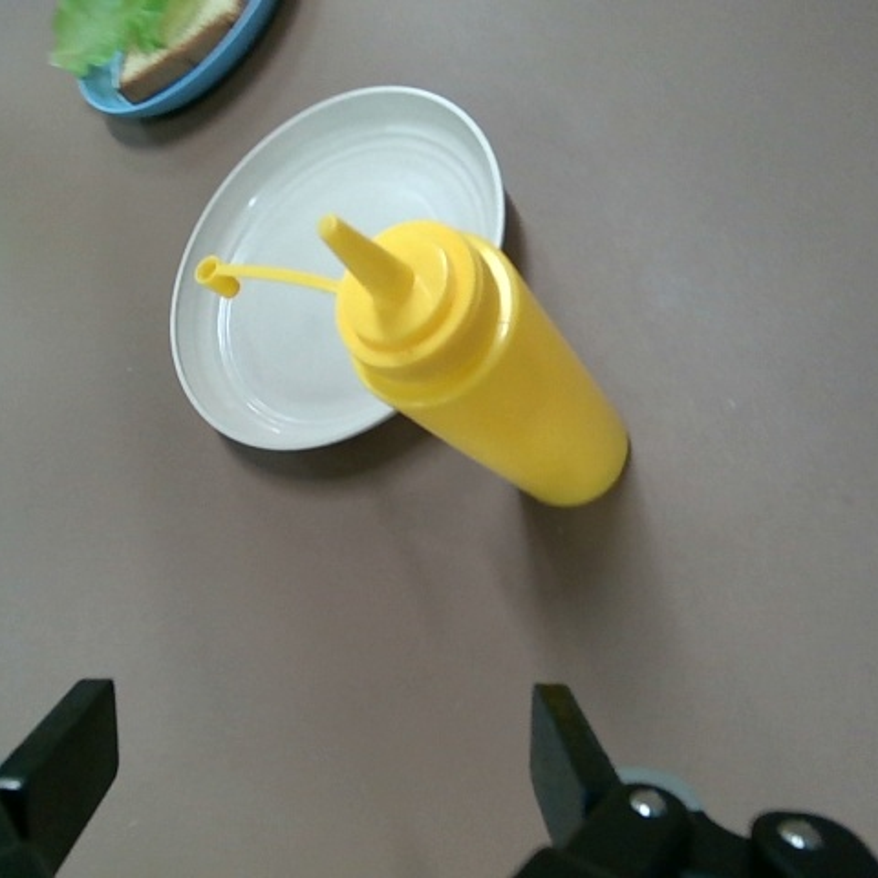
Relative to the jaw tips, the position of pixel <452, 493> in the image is higher.
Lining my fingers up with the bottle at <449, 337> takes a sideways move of 1in right.
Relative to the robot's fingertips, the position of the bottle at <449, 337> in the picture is higher.
